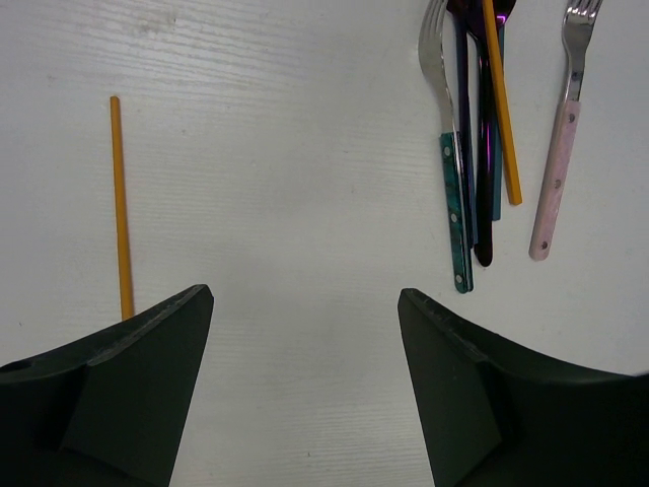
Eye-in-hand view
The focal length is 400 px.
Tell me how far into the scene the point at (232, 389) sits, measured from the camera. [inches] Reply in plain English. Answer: The range from the camera to the point at (232, 389) is 10.8 in.
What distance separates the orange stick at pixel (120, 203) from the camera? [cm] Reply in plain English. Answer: Relative to the camera, the orange stick at pixel (120, 203) sits at a depth of 24.0 cm.
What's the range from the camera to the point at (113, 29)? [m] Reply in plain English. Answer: The estimated depth of the point at (113, 29) from the camera is 0.222 m.
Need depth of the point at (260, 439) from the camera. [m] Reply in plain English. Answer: The point at (260, 439) lies at roughly 0.286 m from the camera.
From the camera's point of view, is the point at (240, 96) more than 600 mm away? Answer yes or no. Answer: No.
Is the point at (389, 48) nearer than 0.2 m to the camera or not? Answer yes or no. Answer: No.
